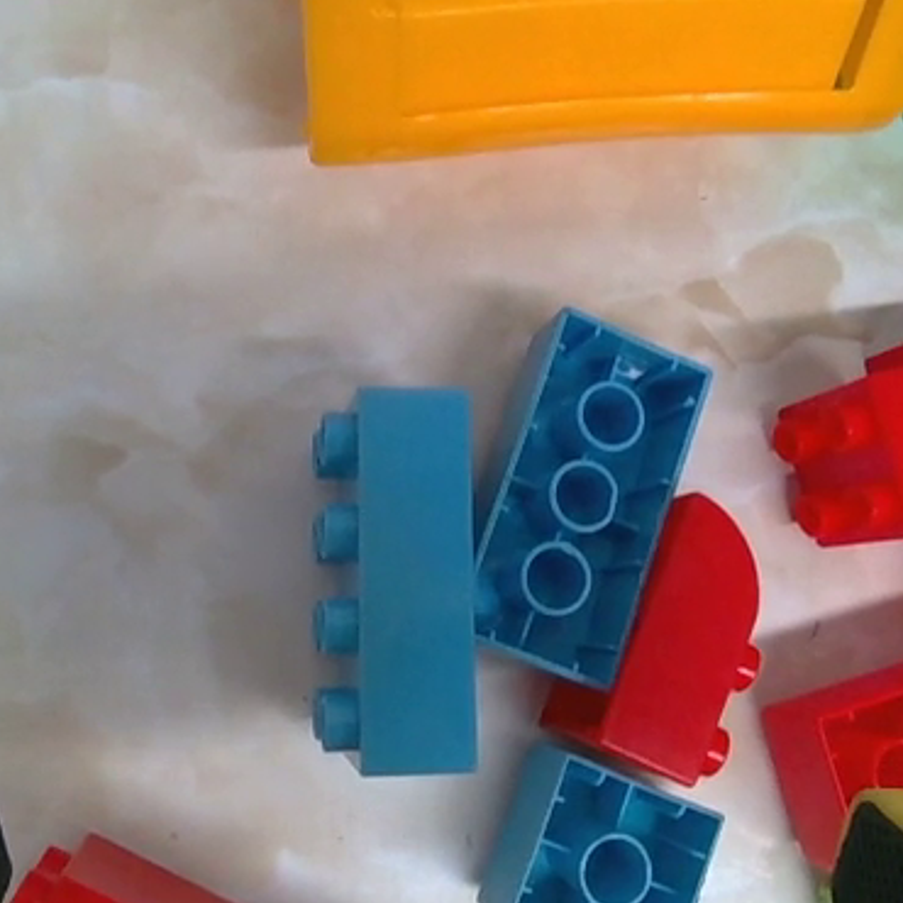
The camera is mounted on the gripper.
With the long blue brick at (x=396, y=579) as the goal, is the required motion of the upside-down blue brick at (x=591, y=499) to the left or to the right in the image?
left
Image-space vertical direction needed to move the flipped blue square onto the long blue brick at (x=396, y=579): up or down?
up
Can you tell me if the long blue brick at (x=396, y=579) is right or left of the flipped blue square in this shot?
left
Within the camera frame, is the flipped blue square situated up or down from the upside-down blue brick at (x=591, y=499)?
down
